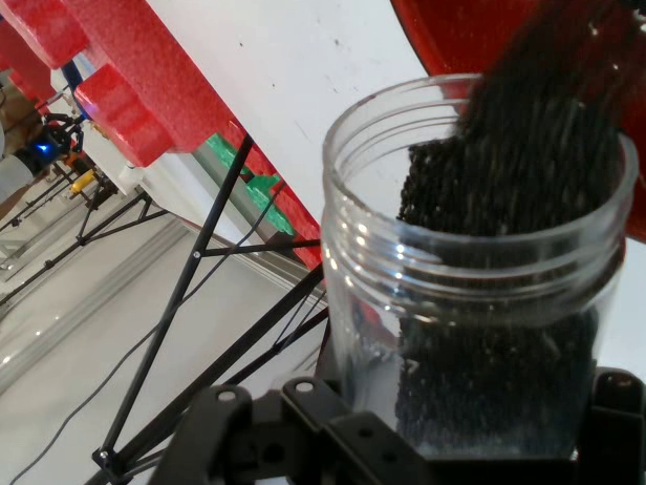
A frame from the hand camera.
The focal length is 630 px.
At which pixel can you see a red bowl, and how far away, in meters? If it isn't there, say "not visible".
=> column 455, row 24, 0.22 meters
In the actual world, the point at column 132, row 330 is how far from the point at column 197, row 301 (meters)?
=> Somewhere around 0.45 meters.
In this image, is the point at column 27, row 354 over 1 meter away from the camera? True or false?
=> True
